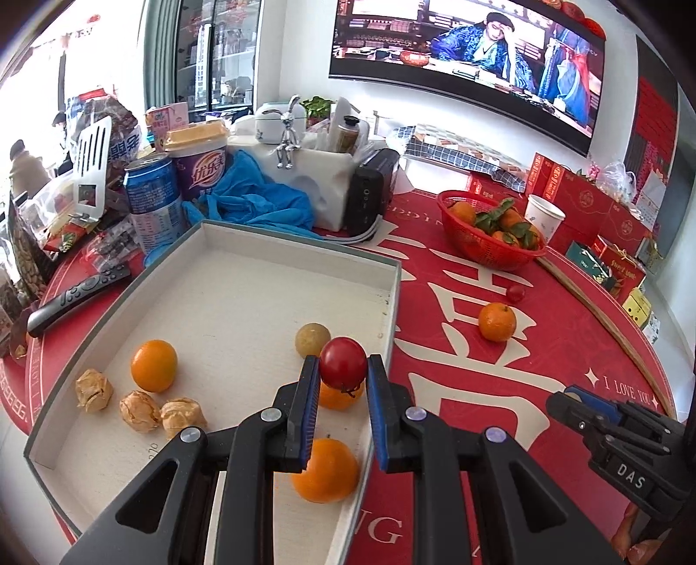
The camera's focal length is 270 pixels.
Should the orange @ column 329, row 477 go down or up in the frame in order to reach the white tray @ column 230, row 295?
up
The white tray @ column 230, row 295 is the target. Which way does the small red tomato @ column 342, row 360 have to move in the image to reach it, right or left?
left
Which vertical direction in the frame gets the orange @ column 329, row 477 over to the small red tomato @ column 342, row 360?
up
